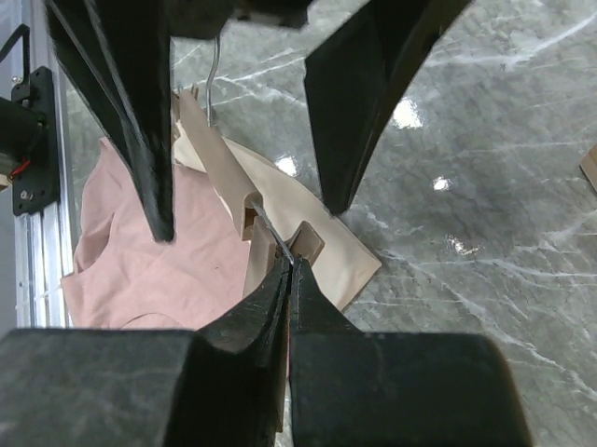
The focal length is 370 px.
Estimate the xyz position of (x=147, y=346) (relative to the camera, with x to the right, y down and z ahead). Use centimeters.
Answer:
(-1.4, 1.1, 3.3)

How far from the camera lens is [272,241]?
0.149 m

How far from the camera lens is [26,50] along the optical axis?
0.509 metres

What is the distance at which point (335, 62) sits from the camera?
0.154 m

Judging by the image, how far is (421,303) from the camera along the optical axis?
0.816 feet

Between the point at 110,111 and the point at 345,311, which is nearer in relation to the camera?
the point at 110,111

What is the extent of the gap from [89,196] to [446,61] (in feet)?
1.252

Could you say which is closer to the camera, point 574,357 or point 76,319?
point 574,357

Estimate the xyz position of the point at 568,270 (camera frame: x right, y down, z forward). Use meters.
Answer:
(0.160, 0.030, 0.220)

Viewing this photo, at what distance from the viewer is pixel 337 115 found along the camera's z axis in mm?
159

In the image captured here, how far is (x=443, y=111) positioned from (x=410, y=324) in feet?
0.514

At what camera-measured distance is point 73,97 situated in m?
0.458

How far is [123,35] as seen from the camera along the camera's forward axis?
8.5 centimetres

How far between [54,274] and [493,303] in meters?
0.430

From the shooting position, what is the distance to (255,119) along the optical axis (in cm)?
33.7

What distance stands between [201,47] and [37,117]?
0.233 m

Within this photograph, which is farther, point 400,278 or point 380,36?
point 400,278
